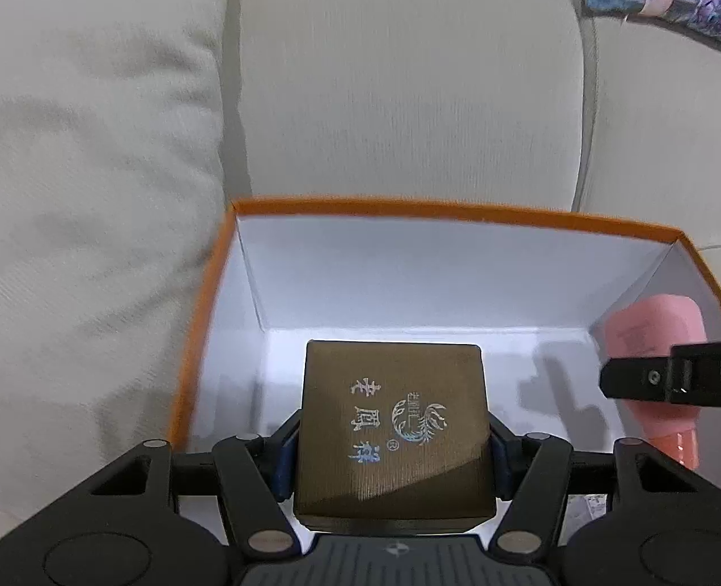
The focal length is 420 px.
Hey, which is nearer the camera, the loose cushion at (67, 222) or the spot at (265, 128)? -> The loose cushion at (67, 222)
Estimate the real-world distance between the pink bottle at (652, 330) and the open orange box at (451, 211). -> Roughly 12.8 centimetres
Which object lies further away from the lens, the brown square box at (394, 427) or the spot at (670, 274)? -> The spot at (670, 274)
